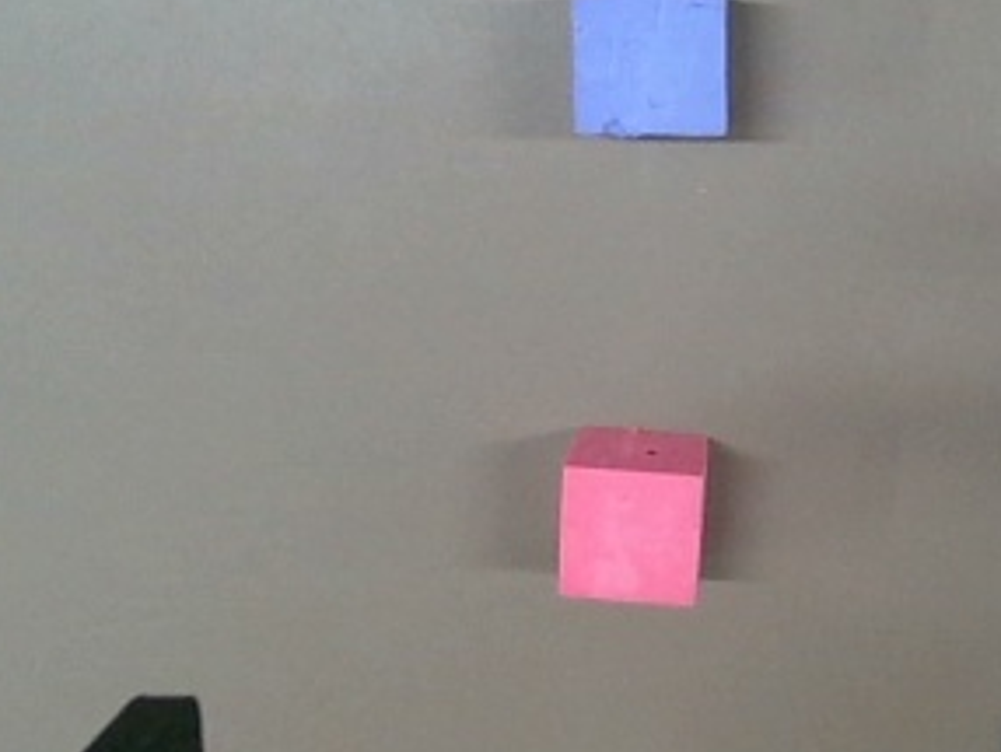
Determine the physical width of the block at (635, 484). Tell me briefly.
2.4 inches, roughly.
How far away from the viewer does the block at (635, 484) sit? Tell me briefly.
I'd estimate 22.7 inches.
